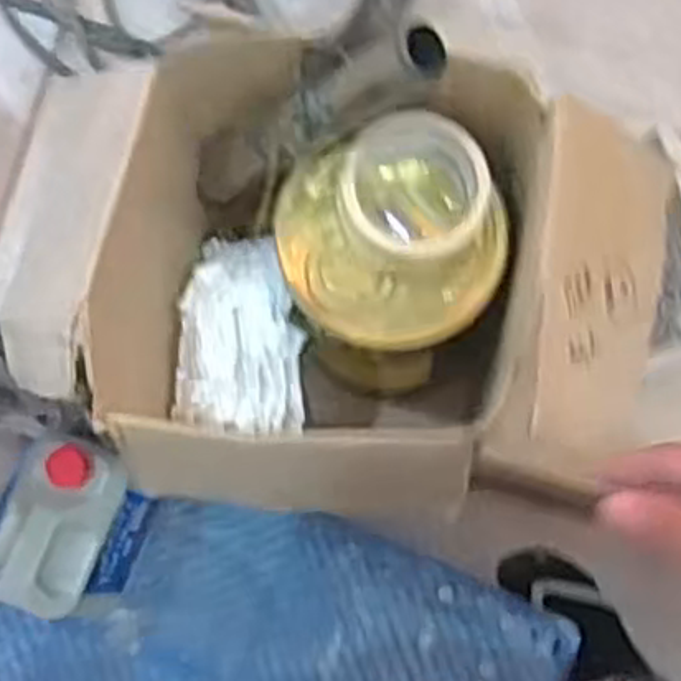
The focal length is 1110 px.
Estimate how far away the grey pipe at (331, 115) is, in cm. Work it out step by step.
Endpoints: (198, 188), (436, 30)
Actual size: about 19.6 cm
Size in pixels = sqrt((436 - 198)^2 + (188 - 30)^2) = 286 px
Distance from the camera = focal length * actual size / size in pixels = 1110 * 19.6 / 286 = 76.1 cm
